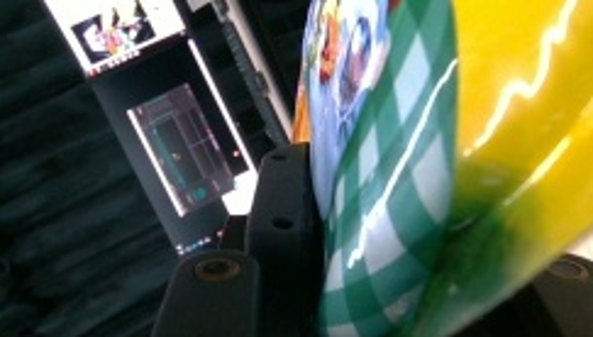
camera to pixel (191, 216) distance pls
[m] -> Maybe 1.8 metres.
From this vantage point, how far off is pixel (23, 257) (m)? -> I'd say 2.3 metres.
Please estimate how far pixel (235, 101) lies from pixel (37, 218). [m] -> Around 1.1 metres.
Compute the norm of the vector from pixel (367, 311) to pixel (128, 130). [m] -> 1.8 metres
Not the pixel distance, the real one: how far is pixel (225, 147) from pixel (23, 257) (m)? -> Best guess: 1.1 metres.
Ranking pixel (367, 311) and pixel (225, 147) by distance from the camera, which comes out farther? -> Pixel (225, 147) is further away.
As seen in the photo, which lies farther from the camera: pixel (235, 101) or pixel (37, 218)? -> Pixel (37, 218) is further away.
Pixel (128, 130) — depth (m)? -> Close to 1.8 metres.
